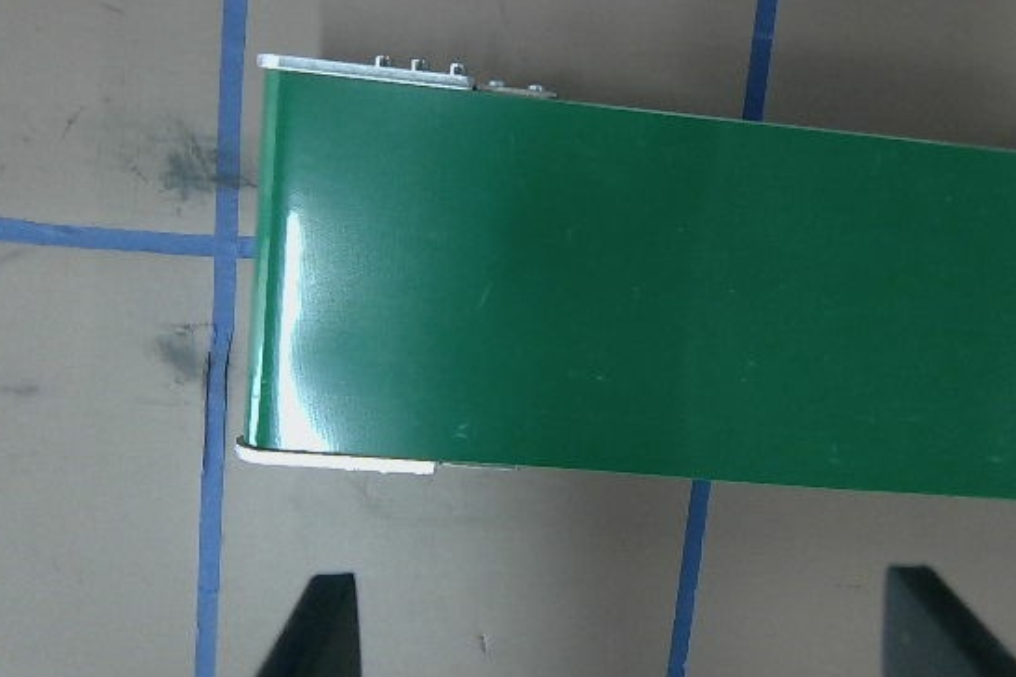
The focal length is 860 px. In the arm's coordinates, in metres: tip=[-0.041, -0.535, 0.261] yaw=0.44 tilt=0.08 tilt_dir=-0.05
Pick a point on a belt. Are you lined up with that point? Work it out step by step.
Belt: pixel (691, 298)
Spot straight below the gripper: (543, 353)
Offset right in the image ≈ 0.061 m
Offset up in the image ≈ 0.022 m
Image right, in the arm's axes = (cos(yaw), sin(yaw)) = (cos(0.44), sin(0.44)) = (0.905, 0.426)
Image up, in the arm's axes = (-sin(yaw), cos(yaw)) = (-0.426, 0.905)
Move = offset right * image right + offset up * image up = 0.061 * (0.905, 0.426) + 0.022 * (-0.426, 0.905) = (0.046, 0.046) m
Goal = tip + move = (-0.041, -0.535) + (0.046, 0.046) = (0.005, -0.489) m
Length of the move = sqrt(0.046^2 + 0.046^2) = 0.065 m
Lined up (within 0.02 m)? 0.065 >= 0.02, so no
